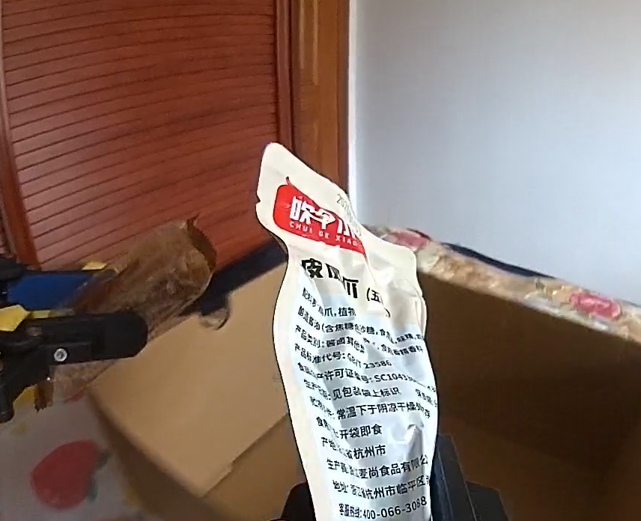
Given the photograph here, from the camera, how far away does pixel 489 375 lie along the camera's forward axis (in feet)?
1.09

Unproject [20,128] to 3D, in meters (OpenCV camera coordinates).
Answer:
(-0.520, -0.241, 0.650)

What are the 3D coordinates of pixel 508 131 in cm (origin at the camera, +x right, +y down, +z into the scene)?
(73.8, -54.7, 172.1)

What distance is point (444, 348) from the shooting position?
35.3 centimetres

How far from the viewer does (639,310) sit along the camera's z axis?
3.009 ft

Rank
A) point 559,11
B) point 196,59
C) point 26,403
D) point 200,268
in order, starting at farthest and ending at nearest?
point 559,11 > point 196,59 > point 26,403 > point 200,268

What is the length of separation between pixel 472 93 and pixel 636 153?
0.70m

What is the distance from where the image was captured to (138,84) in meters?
0.81

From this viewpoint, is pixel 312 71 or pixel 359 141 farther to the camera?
pixel 359 141

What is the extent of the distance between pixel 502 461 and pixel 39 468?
0.40 m

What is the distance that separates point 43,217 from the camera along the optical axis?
725 mm

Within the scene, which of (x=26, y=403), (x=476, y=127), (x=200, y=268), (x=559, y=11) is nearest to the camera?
(x=200, y=268)

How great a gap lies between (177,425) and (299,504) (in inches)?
9.42

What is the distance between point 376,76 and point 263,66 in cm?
111.7

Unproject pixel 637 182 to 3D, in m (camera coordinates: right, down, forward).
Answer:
(1.173, -0.341, 1.434)

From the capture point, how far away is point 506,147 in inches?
68.99

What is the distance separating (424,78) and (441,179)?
0.47 metres

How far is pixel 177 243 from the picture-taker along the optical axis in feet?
0.64

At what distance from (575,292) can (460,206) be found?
1.01 meters

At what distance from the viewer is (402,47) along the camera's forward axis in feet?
6.17

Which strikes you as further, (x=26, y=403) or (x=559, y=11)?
(x=559, y=11)

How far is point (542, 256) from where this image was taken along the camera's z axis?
5.926 feet

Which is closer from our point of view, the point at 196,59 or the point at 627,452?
the point at 627,452
